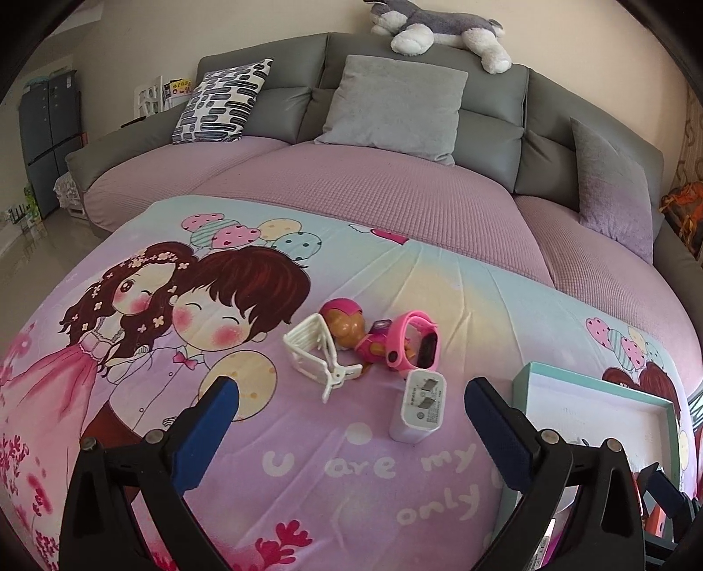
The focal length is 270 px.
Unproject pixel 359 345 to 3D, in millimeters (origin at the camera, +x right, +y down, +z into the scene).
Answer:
(6, 45, 201)

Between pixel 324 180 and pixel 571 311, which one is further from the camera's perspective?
pixel 324 180

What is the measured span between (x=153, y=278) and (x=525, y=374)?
38.8cm

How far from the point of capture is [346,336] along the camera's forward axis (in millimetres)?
198

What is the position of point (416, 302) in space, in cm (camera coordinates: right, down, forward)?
(6.4, 1.6, 26.4)

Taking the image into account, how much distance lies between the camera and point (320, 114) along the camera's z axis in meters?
0.84

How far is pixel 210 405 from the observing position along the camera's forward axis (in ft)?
0.26

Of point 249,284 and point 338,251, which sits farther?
point 338,251

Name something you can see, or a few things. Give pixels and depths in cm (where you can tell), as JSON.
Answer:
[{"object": "cartoon-print cloth", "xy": [395, 281], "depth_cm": 28.5}, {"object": "grey sofa", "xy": [280, 101], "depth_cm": 84.3}, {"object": "white charger", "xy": [419, 407], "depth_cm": 15.0}, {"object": "teal tray", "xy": [593, 383]}]

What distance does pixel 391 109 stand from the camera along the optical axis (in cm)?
64.8

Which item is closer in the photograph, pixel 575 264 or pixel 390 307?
pixel 390 307

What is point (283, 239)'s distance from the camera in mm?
325

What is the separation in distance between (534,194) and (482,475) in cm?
89.1

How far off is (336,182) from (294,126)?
595mm

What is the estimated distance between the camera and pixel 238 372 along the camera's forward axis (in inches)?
7.68

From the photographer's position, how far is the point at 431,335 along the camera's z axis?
0.733 feet

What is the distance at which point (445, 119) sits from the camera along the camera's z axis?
2.117 ft

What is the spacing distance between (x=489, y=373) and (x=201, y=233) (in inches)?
14.75
